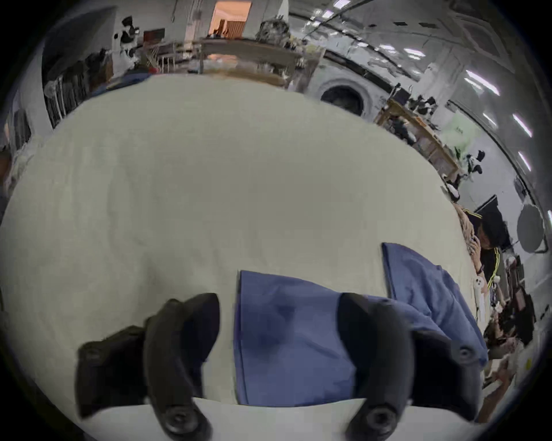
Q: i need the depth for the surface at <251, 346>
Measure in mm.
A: 119
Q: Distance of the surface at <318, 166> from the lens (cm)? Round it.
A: 27
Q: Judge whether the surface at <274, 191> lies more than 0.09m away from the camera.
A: Yes.
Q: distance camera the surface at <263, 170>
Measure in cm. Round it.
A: 23
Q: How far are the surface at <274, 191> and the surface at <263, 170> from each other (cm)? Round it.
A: 4
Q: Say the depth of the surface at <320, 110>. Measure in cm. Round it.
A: 46
